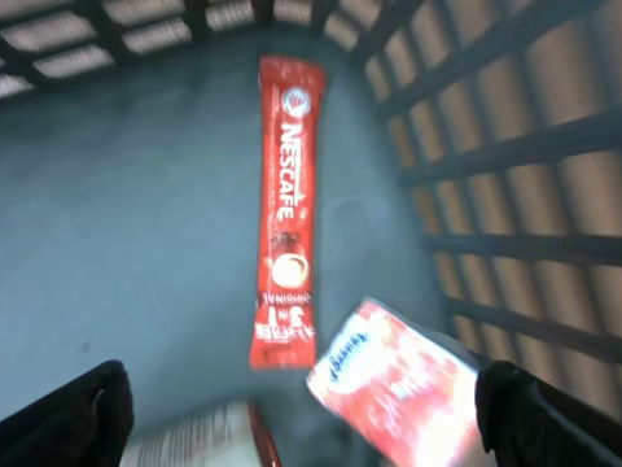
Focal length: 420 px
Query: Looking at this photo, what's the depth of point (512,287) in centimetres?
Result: 16.9 centimetres
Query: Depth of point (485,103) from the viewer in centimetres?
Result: 14.8 centimetres
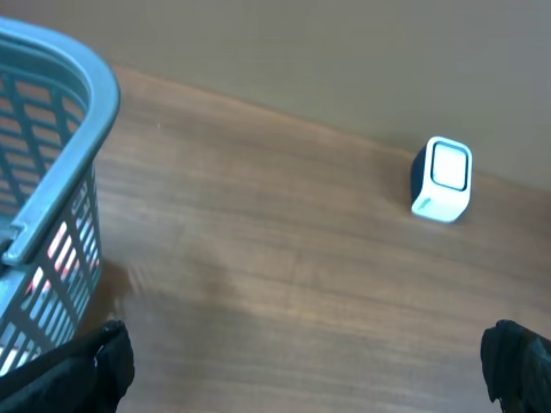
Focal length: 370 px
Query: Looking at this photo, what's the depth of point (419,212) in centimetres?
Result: 62.7 centimetres
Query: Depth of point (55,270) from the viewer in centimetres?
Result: 29.1 centimetres
